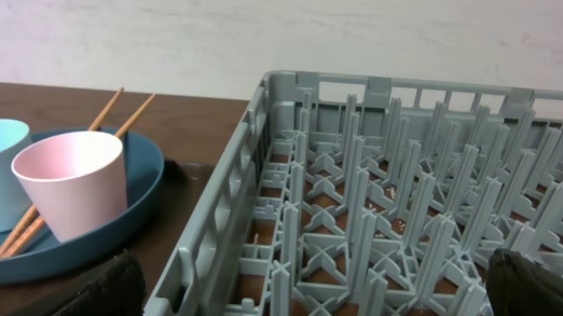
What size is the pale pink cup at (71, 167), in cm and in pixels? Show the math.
Real size ≈ 8.8 cm
Endpoints: (56, 136), (101, 225)
Size in the image = √((101 − 56)² + (225 − 136)²) = 100 px
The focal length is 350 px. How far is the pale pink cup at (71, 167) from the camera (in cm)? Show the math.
Depth = focal length × real size ÷ size in the image = 350 × 8.8 ÷ 100 = 30.8 cm
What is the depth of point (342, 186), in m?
0.397
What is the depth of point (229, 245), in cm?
26.5
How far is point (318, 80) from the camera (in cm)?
46.0
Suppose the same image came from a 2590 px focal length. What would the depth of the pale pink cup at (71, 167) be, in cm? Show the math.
Depth = focal length × real size ÷ size in the image = 2590 × 8.8 ÷ 100 = 227.9 cm
